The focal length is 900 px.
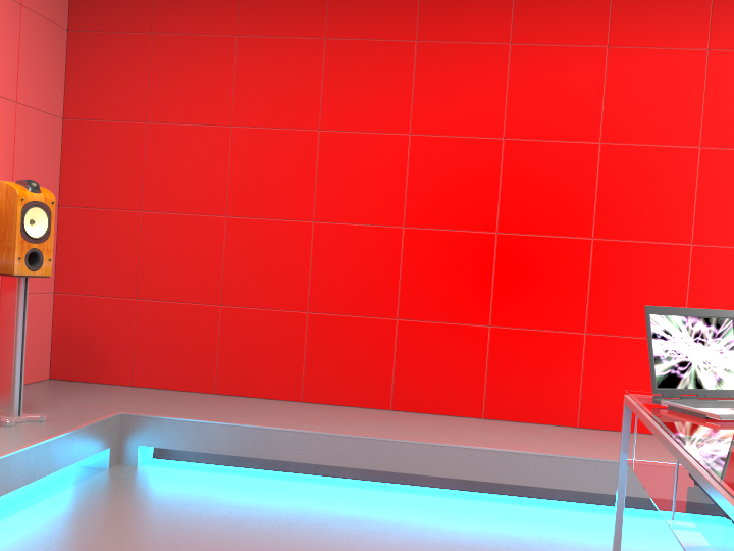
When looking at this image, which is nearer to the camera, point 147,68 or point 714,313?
point 714,313

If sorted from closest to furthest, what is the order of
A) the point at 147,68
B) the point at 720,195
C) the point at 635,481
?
the point at 635,481
the point at 720,195
the point at 147,68

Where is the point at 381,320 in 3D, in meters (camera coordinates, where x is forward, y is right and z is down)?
(4.92, 0.08, 0.25)

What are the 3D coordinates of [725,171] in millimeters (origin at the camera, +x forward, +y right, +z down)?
(4655, 1834, -529)

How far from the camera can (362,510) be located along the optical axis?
3.80 metres

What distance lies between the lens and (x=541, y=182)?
479 centimetres

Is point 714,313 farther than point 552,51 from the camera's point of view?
No

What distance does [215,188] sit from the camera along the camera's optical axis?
506 centimetres

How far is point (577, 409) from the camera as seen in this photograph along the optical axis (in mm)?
4770

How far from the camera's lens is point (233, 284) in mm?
5047

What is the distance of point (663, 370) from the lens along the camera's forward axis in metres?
2.64

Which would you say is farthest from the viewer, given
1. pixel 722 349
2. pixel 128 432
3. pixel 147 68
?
pixel 147 68

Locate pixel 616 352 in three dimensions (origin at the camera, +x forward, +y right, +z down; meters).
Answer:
(4.74, 1.31, 0.40)

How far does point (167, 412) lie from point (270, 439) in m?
0.57

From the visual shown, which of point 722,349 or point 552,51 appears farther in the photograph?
point 552,51

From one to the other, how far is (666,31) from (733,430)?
3.00 meters

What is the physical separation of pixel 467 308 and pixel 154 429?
5.72 ft

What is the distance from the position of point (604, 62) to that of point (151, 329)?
9.37ft

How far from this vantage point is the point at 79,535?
3223 millimetres

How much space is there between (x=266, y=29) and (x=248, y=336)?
170 centimetres

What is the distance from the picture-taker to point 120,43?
5137 mm

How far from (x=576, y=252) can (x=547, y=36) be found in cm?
114

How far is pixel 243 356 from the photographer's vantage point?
16.5ft
